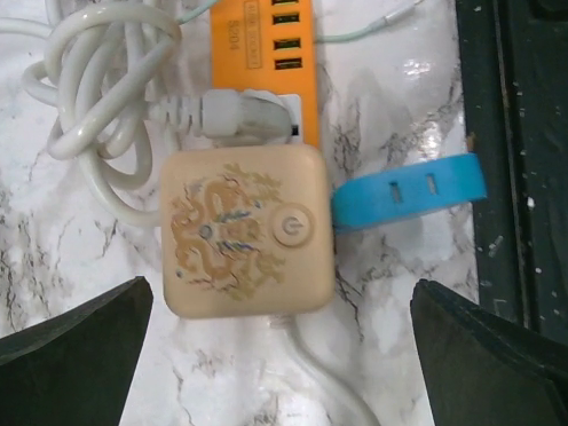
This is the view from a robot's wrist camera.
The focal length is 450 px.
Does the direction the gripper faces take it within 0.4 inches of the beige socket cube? nope
